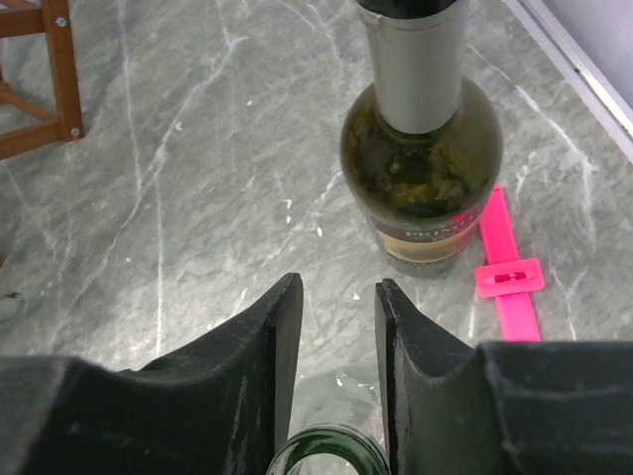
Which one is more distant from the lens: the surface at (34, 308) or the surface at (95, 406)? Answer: The surface at (34, 308)
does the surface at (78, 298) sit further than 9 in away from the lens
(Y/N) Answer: Y
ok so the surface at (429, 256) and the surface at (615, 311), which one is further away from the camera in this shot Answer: The surface at (615, 311)
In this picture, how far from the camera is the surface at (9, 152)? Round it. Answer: 17 in
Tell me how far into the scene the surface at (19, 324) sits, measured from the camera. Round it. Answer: 17 in
